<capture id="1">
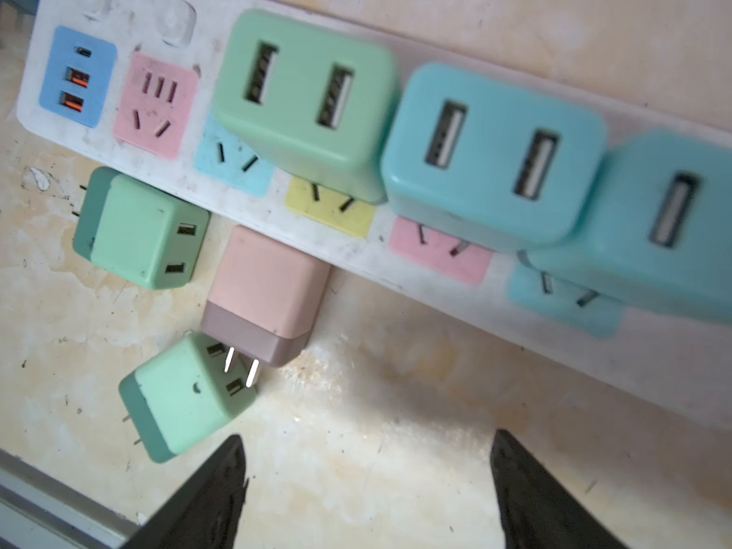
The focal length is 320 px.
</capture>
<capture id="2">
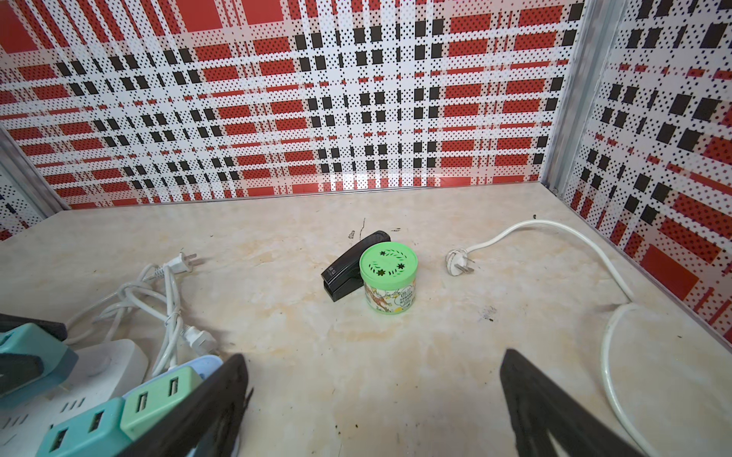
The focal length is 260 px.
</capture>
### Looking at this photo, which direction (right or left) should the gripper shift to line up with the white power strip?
left

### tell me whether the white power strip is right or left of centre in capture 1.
right

